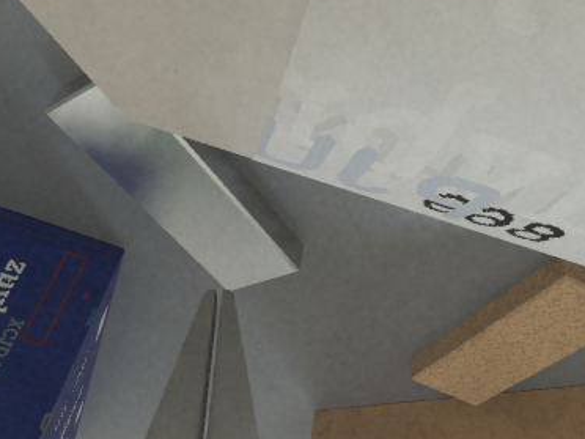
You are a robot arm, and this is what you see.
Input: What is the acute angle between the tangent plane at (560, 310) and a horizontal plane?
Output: around 0 degrees
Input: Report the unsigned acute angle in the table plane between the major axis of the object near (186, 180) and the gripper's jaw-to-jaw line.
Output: around 56 degrees
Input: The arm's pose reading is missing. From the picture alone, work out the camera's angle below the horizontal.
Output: around 43 degrees
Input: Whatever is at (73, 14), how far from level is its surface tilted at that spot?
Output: around 34 degrees
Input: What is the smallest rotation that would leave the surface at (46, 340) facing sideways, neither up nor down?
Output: around 0 degrees
